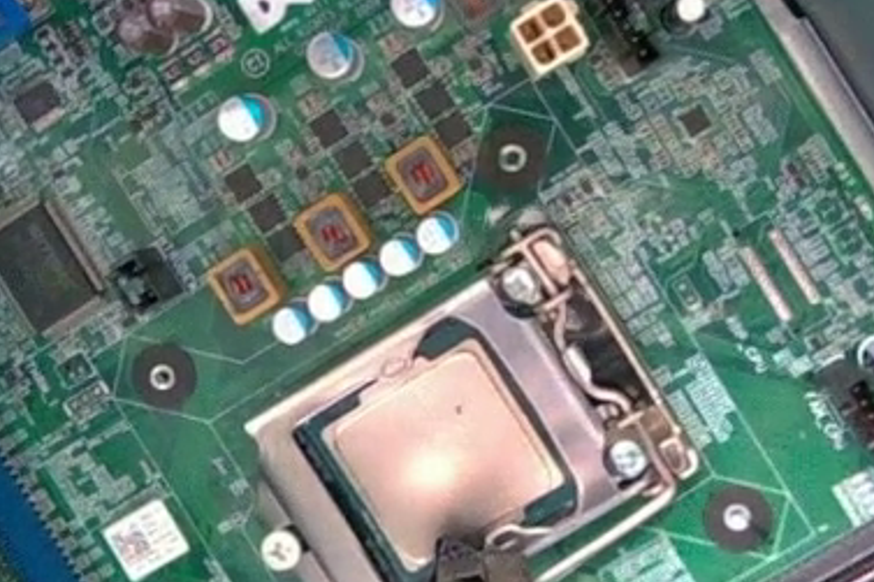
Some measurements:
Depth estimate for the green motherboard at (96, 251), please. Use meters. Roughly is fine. 0.17 meters
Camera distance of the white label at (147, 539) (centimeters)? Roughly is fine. 17 centimeters
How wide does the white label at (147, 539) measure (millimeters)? 13 millimeters
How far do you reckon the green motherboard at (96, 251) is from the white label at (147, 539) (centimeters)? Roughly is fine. 5 centimeters
